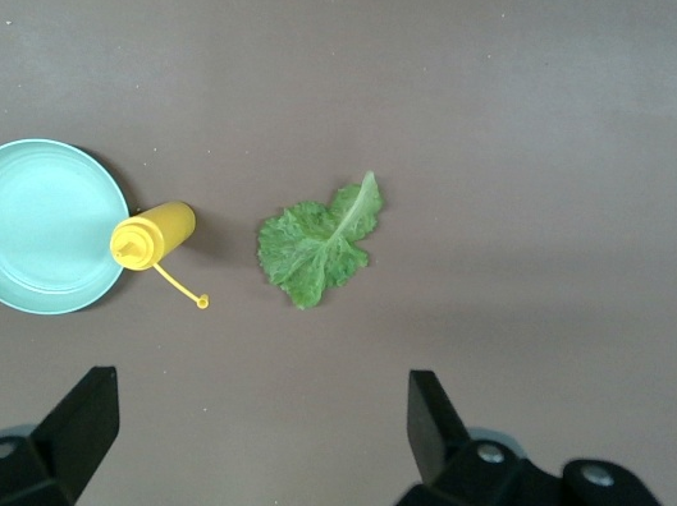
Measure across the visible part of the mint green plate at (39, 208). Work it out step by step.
Real span ≈ 19.6 cm
Edge pixels: (29, 311), (48, 141)
Span in pixels = sqrt((48 - 29)^2 + (311 - 141)^2) = 171 px
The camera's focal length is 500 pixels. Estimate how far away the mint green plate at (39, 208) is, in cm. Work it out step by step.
Distance from the camera = focal length * real span / span in pixels = 500 * 19.6 / 171 = 57.3 cm
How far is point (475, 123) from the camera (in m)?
0.56
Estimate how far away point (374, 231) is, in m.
0.57
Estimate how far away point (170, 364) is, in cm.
59.4
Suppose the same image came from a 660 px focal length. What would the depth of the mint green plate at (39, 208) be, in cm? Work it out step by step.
Distance from the camera = focal length * real span / span in pixels = 660 * 19.6 / 171 = 75.6 cm
